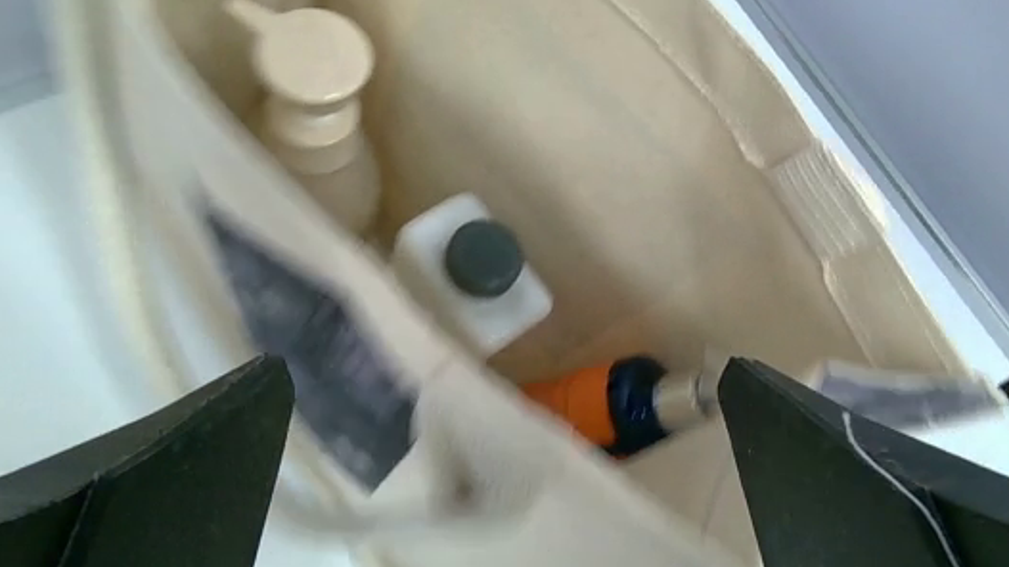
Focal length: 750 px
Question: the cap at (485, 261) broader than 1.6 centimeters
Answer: yes

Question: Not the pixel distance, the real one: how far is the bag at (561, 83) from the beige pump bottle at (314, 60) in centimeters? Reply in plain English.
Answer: ~10.5 centimeters

